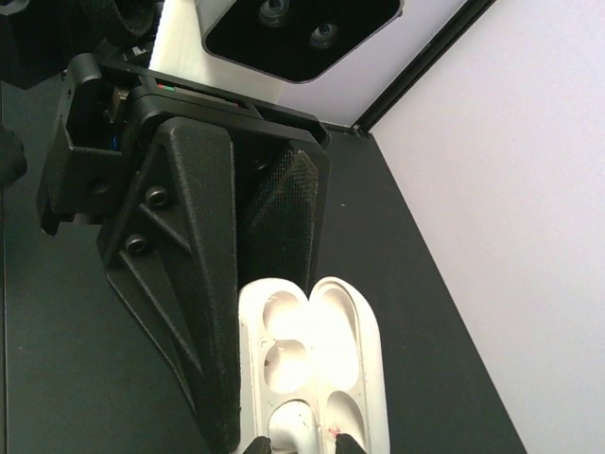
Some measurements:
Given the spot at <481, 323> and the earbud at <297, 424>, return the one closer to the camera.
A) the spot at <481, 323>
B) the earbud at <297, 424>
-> B)
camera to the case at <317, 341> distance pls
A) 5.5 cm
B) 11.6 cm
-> B)
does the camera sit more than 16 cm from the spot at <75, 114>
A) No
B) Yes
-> A)
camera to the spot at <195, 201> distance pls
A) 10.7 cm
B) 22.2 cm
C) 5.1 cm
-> A)
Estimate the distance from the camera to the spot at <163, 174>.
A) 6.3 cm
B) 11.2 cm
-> B)
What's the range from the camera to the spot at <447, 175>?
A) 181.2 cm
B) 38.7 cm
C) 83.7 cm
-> C)
